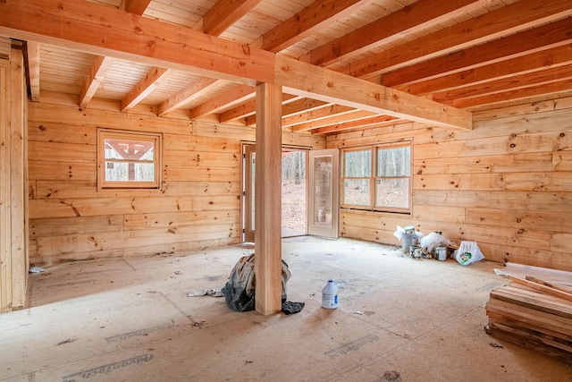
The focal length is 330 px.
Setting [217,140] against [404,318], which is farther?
[217,140]

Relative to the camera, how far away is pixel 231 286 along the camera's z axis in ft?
10.7

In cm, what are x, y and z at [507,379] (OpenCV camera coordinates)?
(136, 116, 201)

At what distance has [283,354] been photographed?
89.5 inches

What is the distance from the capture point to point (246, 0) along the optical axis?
2.07m

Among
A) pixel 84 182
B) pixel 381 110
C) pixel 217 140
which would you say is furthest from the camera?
pixel 217 140

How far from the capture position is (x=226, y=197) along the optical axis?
20.5ft

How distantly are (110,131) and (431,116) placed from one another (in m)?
4.76

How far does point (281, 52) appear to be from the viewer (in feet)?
10.5

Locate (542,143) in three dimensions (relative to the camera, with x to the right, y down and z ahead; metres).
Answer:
(3.52, -0.65, 4.50)

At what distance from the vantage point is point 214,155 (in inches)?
240

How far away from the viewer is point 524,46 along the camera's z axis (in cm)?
286

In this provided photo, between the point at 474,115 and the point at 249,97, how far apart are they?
3.53 m

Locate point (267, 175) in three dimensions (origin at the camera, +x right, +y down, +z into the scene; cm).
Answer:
(-16, -13, 289)

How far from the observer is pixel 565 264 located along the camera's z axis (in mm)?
4320

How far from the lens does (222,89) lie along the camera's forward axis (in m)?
4.56

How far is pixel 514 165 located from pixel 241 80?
4196 millimetres

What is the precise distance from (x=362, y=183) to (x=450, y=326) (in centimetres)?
445

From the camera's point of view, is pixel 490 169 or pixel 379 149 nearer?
pixel 490 169

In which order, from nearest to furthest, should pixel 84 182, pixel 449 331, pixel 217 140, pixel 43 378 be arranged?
pixel 43 378
pixel 449 331
pixel 84 182
pixel 217 140

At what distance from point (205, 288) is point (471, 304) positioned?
9.08ft

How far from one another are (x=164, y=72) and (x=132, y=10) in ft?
3.95

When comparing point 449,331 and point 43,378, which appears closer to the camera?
point 43,378
